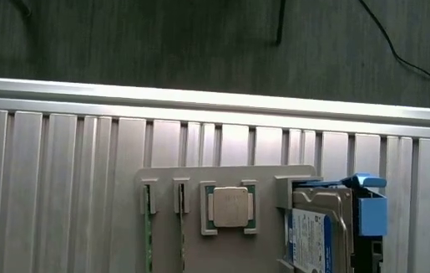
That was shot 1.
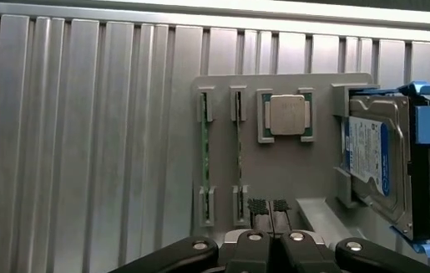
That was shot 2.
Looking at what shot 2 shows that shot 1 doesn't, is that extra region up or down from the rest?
Down.
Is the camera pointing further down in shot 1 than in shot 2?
No.
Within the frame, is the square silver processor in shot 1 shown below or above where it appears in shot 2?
Below.
